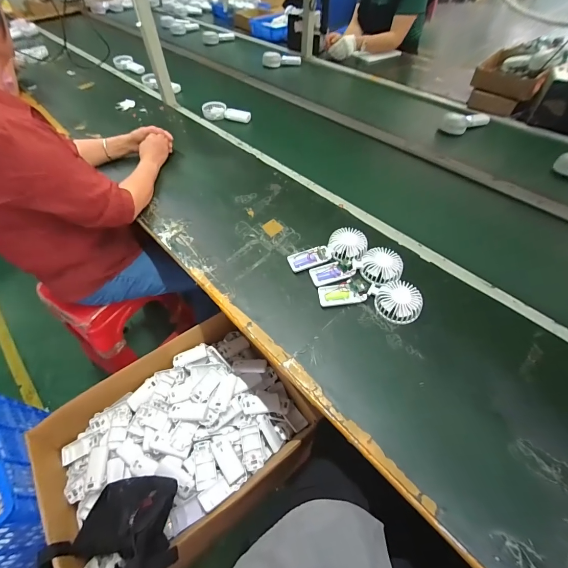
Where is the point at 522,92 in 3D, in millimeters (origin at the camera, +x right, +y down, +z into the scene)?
(792, -635, 1005)

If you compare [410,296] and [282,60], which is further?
[282,60]

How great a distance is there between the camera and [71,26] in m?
1.879

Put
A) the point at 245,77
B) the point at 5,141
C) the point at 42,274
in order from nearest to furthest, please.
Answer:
1. the point at 5,141
2. the point at 42,274
3. the point at 245,77

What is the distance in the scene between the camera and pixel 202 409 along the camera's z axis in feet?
2.406

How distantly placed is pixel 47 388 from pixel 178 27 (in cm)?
195.7

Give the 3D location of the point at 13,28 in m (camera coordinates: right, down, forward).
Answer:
(-1.482, -1.398, 1.660)

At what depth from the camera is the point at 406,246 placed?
2.264ft

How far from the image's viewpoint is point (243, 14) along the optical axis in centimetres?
172.3

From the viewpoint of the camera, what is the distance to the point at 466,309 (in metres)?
0.600

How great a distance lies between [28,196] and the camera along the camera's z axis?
0.591m

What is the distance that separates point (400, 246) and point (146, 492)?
0.699 metres

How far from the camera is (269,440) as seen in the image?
0.716 meters

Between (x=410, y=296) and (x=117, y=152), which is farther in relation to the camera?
(x=117, y=152)

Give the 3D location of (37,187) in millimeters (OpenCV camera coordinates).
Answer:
(-479, -188, 589)

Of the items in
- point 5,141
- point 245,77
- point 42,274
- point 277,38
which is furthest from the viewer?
point 277,38

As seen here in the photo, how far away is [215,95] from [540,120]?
47.03 inches

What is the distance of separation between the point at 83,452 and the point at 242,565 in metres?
0.507

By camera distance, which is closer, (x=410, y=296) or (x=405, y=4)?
(x=410, y=296)

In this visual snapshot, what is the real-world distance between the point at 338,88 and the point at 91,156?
117.2cm

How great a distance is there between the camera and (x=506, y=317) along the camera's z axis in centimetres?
56.7

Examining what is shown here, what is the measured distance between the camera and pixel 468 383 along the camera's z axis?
505 mm

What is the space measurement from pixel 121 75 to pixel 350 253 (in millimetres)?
1344
